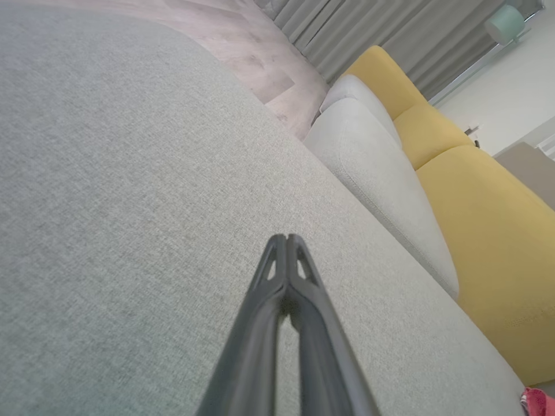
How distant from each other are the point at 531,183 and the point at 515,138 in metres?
0.494

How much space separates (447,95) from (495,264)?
279.4cm

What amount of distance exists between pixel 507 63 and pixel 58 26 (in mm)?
3329

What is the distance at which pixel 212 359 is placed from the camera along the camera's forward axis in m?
0.145

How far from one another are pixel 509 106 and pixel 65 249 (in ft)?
8.564

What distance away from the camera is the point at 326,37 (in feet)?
10.660

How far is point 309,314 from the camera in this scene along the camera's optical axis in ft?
0.226

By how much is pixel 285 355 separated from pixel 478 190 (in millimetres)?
1247

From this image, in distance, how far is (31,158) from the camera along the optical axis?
0.475 ft

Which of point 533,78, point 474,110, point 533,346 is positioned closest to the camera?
point 533,346

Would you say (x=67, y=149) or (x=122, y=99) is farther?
(x=122, y=99)

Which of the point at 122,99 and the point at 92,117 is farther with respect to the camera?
the point at 122,99

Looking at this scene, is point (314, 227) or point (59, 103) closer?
point (59, 103)

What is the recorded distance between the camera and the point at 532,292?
0.677 meters

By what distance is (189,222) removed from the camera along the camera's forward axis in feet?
0.604

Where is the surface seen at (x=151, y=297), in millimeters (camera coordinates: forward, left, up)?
(143, 64, -46)

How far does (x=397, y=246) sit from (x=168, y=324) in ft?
1.294

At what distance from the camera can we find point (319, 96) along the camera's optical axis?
104.08 inches

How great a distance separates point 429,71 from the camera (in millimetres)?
3165

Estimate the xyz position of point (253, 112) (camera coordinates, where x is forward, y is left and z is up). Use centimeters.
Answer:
(36.9, 3.1, 12.3)

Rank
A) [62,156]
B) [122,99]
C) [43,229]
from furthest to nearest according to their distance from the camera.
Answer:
[122,99]
[62,156]
[43,229]

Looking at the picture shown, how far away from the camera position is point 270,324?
6.7 centimetres

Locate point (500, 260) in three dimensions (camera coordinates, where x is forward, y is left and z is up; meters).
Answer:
(0.807, -0.671, -0.159)
